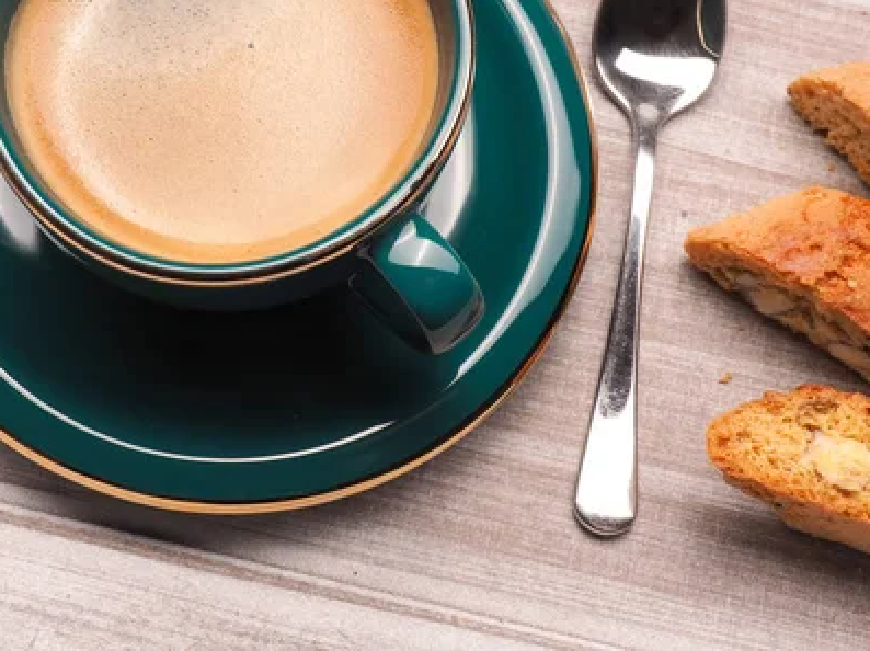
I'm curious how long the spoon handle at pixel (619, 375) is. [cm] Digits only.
8.6
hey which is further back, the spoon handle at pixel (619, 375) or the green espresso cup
spoon handle
